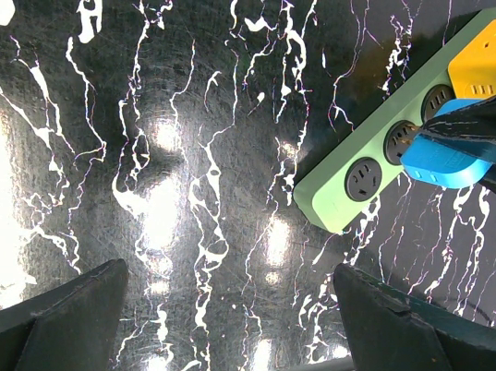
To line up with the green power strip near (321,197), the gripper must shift right.
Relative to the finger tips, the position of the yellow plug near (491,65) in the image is higher.
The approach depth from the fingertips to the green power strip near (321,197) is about 5 inches.
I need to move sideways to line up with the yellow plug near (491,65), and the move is 7 inches right.
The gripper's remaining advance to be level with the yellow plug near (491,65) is 7 inches.
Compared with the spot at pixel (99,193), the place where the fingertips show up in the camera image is lower.
